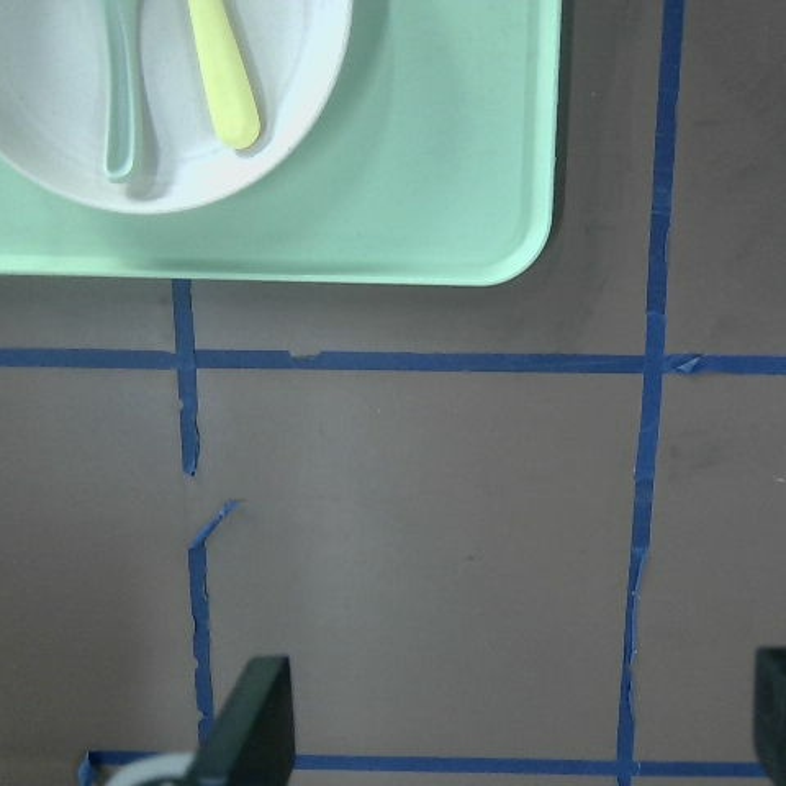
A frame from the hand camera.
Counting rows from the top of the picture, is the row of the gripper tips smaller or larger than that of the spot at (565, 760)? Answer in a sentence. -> The row number is smaller for the gripper tips.
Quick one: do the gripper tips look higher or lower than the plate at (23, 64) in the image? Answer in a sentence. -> The gripper tips are lower in the image.
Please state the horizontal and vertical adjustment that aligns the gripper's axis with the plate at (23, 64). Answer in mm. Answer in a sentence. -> The in-plane displacement from the gripper axis to the plate at (23, 64) amounts to 222 mm to the left and 193 mm up.
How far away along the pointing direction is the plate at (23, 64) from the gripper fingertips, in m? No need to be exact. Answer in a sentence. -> The forward offset of the plate at (23, 64) from the gripper's fingertips along the gripper's pointing direction is 0.22 m.
